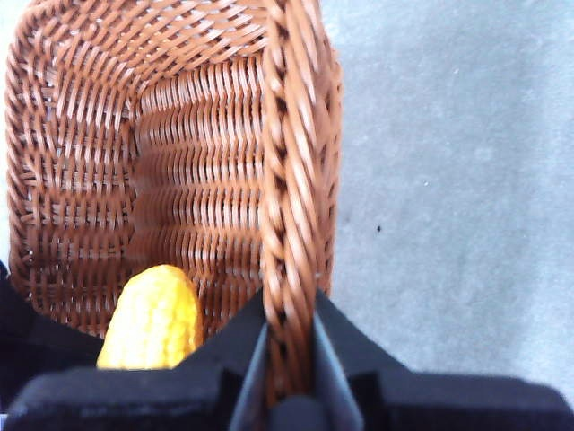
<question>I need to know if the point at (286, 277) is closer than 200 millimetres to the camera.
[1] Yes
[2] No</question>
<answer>[1]</answer>
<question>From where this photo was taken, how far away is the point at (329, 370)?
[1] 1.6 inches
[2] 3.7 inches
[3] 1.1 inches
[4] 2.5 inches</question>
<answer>[2]</answer>
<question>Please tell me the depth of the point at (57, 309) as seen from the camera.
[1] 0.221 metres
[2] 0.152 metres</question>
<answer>[1]</answer>
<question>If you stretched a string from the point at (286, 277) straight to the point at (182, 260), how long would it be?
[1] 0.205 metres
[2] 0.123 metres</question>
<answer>[2]</answer>
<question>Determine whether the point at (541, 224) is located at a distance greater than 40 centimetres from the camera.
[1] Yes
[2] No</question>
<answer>[2]</answer>
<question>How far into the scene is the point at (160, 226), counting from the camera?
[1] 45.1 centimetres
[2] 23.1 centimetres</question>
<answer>[2]</answer>
